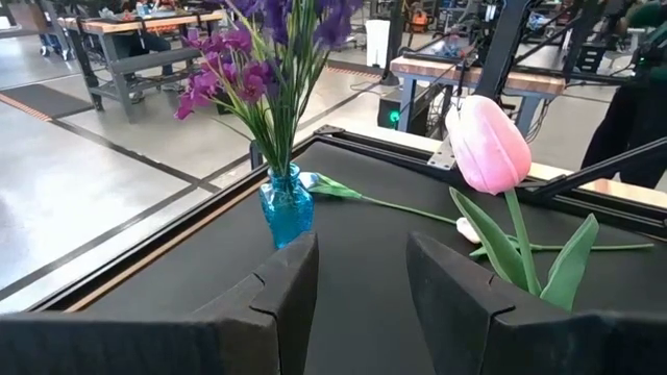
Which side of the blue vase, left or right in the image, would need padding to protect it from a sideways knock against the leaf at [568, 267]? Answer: right
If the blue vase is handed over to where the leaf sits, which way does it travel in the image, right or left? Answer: right
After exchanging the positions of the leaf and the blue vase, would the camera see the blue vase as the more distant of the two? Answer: no
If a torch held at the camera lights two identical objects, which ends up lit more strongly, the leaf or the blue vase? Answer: the leaf
